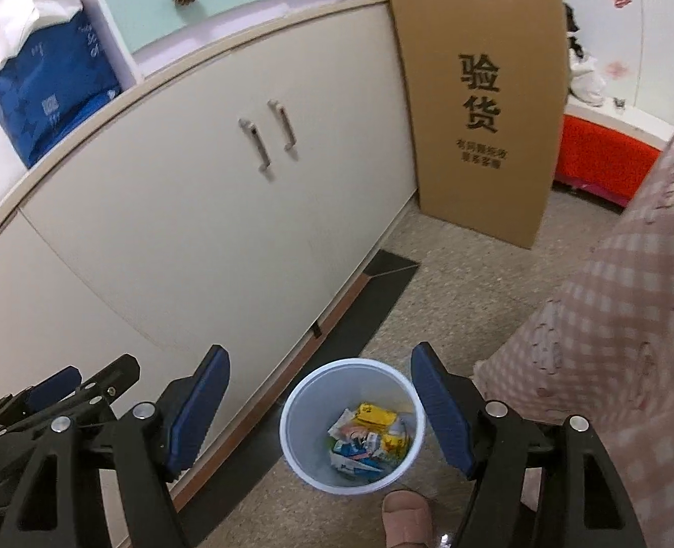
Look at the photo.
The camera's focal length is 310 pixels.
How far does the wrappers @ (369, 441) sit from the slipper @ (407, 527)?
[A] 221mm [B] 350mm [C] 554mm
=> [A]
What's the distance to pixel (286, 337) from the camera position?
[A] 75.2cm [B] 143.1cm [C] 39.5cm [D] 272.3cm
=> [A]
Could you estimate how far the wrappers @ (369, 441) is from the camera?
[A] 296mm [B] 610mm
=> [B]
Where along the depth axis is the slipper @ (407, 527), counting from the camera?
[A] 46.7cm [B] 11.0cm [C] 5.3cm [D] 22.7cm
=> [A]
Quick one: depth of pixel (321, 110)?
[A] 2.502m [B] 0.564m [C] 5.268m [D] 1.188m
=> [B]
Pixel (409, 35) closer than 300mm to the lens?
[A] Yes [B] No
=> [B]
